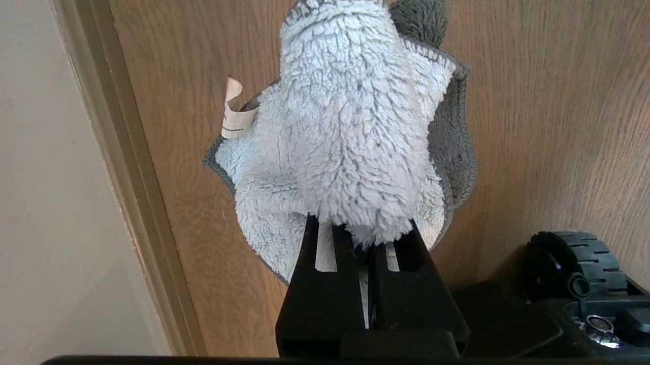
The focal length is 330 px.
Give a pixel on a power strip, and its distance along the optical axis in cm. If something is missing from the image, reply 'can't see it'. can't see it
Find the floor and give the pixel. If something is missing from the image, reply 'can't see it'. (532, 101)
